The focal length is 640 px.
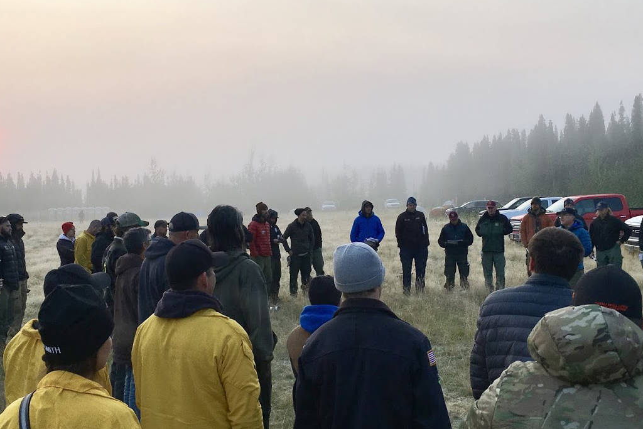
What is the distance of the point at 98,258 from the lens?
8515 mm

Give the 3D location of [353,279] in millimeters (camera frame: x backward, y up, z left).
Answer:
(-2662, -276, -135)

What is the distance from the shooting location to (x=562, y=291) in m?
3.15

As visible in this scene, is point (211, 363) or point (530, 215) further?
point (530, 215)

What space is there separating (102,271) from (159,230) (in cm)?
116

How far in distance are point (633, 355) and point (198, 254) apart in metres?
1.95

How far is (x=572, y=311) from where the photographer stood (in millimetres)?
1768

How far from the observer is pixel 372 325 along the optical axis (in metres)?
2.57

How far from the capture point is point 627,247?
65.7 feet

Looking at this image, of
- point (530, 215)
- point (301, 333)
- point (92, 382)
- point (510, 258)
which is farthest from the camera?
point (510, 258)

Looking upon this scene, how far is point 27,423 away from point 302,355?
1.14m

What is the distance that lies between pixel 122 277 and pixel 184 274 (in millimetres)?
2597

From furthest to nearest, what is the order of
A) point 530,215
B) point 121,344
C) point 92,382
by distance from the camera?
point 530,215 → point 121,344 → point 92,382

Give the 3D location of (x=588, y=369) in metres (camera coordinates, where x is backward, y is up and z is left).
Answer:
(-1.70, -0.41, -0.71)

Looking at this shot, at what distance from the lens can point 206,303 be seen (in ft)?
9.51

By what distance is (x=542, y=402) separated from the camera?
1774 mm

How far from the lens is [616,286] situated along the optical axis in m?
2.63

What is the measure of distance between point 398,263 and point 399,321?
18.5m

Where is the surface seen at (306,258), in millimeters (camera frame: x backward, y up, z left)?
(-13298, -929, 311)

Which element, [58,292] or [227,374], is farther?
[227,374]

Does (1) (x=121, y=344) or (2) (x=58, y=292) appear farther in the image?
(1) (x=121, y=344)

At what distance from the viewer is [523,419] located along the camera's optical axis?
5.89 ft

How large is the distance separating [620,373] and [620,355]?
0.06 meters
